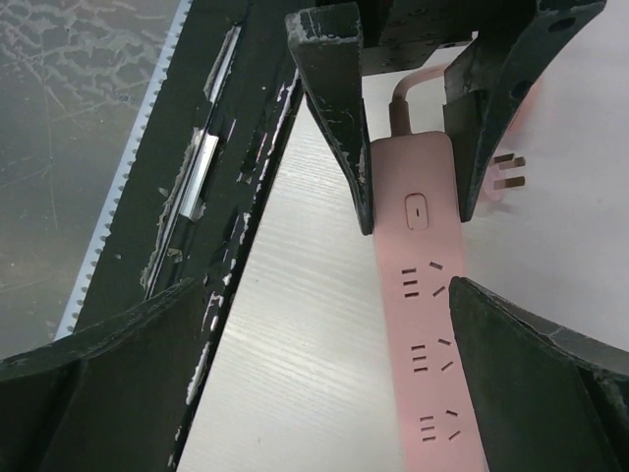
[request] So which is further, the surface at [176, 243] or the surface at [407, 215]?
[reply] The surface at [176, 243].
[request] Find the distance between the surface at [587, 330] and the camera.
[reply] 26.7 cm.
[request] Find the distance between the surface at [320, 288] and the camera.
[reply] 30.9 cm.
